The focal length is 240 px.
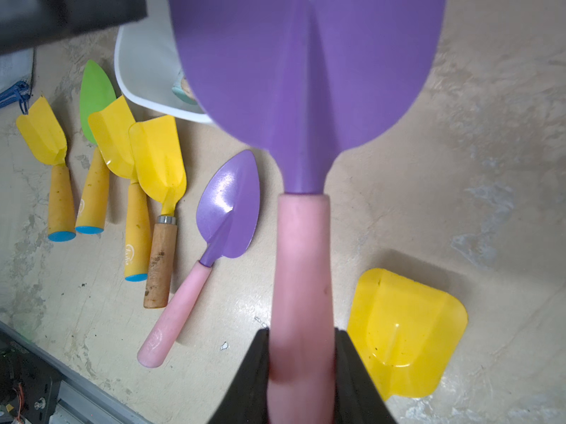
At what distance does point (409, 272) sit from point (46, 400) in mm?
486

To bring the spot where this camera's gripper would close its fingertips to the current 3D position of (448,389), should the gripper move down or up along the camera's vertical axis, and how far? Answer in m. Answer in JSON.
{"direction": "down", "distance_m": 0.076}

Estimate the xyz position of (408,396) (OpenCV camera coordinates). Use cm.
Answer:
(9.6, 13.2, 17.7)

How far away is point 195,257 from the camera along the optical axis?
27.4 centimetres

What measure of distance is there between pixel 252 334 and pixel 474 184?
9.06 inches

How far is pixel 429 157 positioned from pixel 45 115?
1.623 feet

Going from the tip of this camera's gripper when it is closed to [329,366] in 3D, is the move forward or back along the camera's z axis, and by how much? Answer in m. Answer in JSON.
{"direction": "back", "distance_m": 0.029}

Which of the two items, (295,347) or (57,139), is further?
(57,139)

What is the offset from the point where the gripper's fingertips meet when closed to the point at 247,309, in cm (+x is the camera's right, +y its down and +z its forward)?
(-4.3, 4.2, 14.9)

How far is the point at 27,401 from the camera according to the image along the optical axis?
362 millimetres

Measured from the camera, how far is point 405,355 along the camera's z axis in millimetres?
182

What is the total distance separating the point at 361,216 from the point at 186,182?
191mm

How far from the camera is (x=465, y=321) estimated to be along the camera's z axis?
150mm

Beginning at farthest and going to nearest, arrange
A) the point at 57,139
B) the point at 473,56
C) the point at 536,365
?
the point at 57,139, the point at 473,56, the point at 536,365

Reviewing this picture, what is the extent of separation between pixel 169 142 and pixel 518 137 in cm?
31.9

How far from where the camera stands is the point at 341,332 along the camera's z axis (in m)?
0.074

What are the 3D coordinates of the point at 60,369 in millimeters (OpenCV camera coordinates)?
(-305, 202, 356)

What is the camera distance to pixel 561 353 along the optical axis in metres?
0.146

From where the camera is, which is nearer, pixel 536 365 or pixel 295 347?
pixel 295 347

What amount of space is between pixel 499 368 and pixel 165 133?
0.357 meters

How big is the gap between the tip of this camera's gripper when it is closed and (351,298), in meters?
0.123

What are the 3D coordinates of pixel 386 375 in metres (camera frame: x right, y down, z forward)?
(0.085, 0.124, 0.188)

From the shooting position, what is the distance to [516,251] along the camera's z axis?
0.158 m

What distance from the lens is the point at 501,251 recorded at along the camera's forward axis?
162 millimetres

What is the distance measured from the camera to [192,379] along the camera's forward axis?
0.266 m

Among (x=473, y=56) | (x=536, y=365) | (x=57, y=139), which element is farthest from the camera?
(x=57, y=139)

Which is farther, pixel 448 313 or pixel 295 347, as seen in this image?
pixel 448 313
